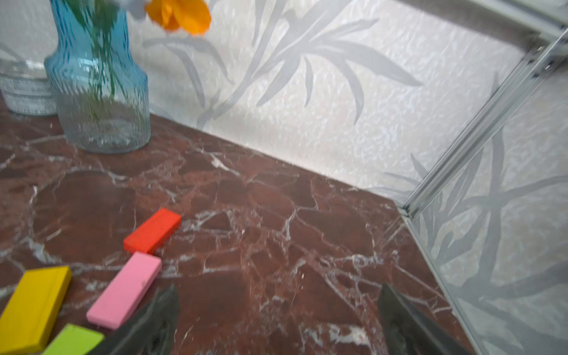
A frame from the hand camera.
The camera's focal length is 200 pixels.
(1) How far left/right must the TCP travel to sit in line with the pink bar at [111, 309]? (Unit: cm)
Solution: Just about 14.7 cm left.
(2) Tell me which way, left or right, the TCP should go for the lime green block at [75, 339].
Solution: The lime green block at [75, 339]? left.
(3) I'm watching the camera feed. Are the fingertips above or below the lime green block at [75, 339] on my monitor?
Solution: In the picture, the fingertips are above the lime green block at [75, 339].
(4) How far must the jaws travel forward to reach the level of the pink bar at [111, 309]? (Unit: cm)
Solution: Something like 4.5 cm.
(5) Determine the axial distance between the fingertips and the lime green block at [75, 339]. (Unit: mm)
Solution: 23 mm from the fingertips.
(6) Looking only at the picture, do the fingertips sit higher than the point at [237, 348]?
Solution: Yes.
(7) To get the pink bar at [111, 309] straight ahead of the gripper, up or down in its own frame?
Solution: Go down.
